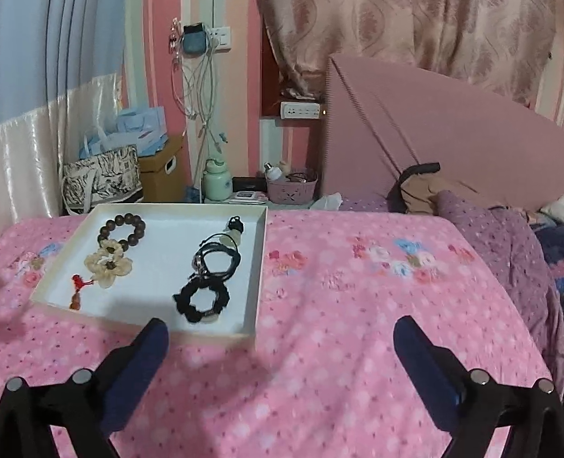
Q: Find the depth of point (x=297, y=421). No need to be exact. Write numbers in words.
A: Twenty-two centimetres.
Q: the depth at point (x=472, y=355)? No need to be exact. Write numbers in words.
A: Twenty-six centimetres.
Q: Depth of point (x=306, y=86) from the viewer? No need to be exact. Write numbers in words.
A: Ninety-four centimetres.
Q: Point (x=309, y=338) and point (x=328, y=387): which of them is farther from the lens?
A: Point (x=309, y=338).
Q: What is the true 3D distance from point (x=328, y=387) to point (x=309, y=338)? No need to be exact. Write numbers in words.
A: Six centimetres.
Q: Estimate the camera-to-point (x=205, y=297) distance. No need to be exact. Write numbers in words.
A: Thirty-four centimetres.
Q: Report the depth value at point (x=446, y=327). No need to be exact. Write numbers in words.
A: Thirty centimetres.
